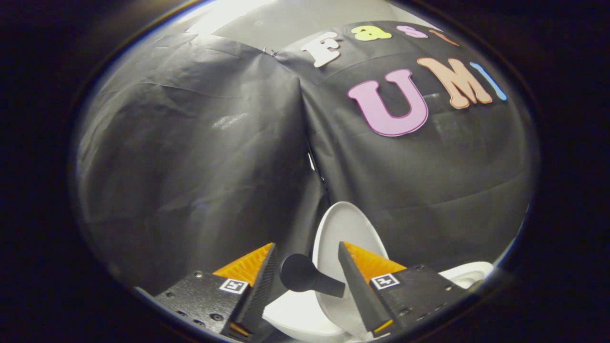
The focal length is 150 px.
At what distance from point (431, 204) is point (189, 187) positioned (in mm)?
719

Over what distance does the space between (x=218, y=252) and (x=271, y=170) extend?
297 mm

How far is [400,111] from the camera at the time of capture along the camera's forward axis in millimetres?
474

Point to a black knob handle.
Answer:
(300, 272)

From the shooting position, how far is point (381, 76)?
1.606 feet

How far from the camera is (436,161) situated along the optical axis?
0.390 m

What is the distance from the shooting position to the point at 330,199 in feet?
1.866

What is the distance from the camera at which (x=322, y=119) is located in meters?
0.678

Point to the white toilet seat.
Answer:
(295, 316)

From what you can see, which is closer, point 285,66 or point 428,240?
point 428,240

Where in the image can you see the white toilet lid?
[345, 228]

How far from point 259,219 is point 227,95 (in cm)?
54.0

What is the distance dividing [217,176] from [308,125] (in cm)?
48.0

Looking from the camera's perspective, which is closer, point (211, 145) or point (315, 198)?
point (211, 145)

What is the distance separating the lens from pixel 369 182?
1.814ft

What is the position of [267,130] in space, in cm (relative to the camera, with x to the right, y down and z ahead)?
(-13.9, -16.7, 48.0)

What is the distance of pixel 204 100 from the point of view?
1.273ft

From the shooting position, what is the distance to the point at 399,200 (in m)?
0.475

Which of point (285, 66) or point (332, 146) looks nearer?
point (332, 146)

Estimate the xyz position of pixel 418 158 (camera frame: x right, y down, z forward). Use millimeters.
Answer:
(385, -63, 438)
